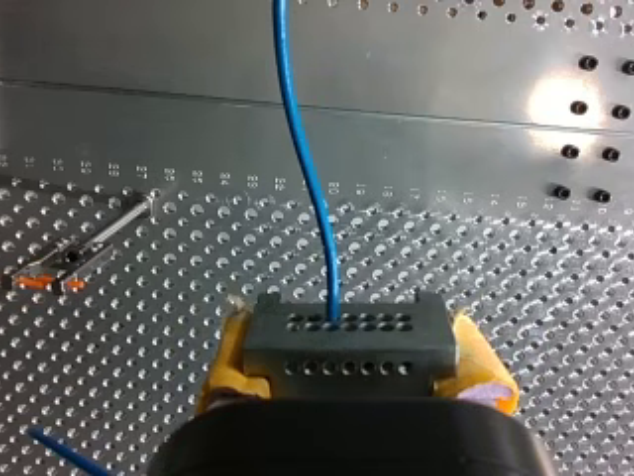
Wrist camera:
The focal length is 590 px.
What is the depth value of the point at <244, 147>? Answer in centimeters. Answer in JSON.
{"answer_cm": 43.4}

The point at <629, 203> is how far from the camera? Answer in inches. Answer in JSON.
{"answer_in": 17.2}

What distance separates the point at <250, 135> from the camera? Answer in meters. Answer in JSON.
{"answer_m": 0.431}

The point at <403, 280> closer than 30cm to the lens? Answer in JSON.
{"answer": false}

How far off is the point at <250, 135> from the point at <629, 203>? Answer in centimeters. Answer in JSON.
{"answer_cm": 28.3}

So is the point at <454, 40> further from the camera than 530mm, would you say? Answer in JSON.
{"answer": false}

